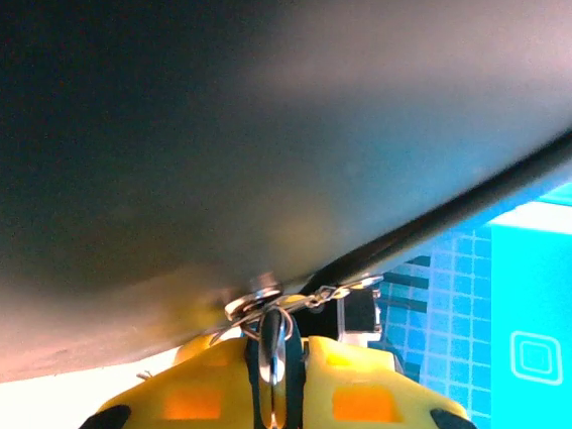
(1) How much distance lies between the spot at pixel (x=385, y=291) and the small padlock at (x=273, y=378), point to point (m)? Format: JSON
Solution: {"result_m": 0.687}
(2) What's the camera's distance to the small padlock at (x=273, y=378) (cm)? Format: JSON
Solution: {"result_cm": 6.6}
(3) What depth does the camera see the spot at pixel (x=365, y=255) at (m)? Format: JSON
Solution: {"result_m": 0.089}
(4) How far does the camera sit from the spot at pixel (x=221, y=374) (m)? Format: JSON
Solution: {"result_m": 0.073}
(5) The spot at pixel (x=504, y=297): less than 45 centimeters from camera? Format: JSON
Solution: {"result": false}
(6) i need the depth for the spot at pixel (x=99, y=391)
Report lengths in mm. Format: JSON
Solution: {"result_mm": 238}
